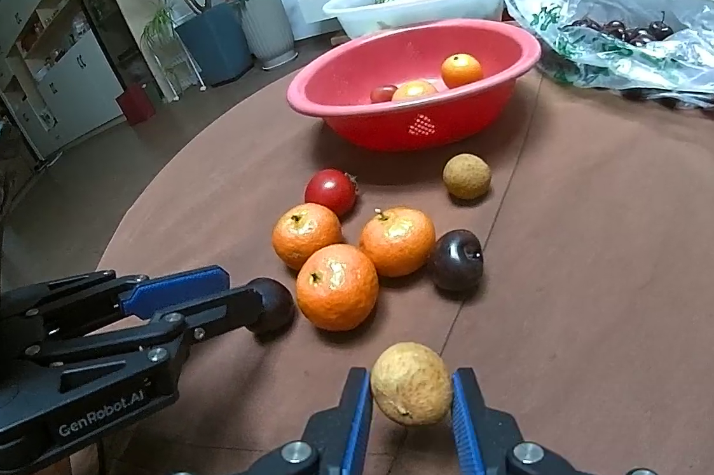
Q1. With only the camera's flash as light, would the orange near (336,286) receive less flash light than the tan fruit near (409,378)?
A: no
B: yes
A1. B

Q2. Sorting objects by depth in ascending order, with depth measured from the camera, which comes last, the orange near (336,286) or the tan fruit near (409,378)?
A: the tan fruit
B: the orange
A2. B

